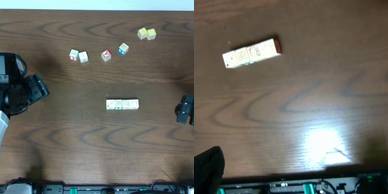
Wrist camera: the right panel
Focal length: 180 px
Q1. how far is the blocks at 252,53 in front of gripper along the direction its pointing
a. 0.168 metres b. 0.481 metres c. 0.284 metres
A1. c

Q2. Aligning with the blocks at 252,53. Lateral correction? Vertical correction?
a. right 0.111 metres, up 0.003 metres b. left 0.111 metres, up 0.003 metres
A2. b

